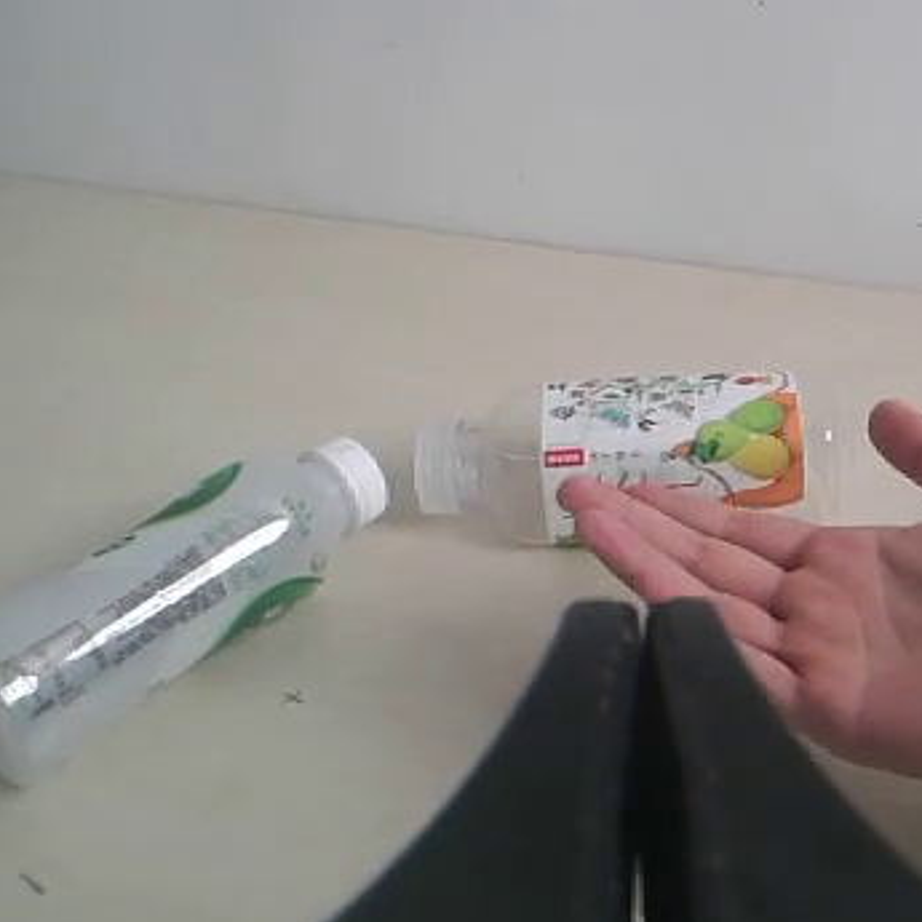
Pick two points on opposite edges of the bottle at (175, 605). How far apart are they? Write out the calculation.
True size ~ 5.5 cm
Edges: (132, 530), (204, 655)
Size in pixels = sqrt((204 - 132)**2 + (655 - 530)**2) = 144 px
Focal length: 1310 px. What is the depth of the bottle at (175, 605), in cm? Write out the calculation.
Distance = focal length * true size / size in pixels = 1310 * 5.5 / 144 = 50.0 cm
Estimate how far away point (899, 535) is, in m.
0.380
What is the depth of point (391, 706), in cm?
51.2
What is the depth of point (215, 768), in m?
0.488
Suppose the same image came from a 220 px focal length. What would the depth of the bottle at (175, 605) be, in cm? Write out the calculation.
Distance = focal length * true size / size in pixels = 220 * 5.5 / 144 = 8.4 cm
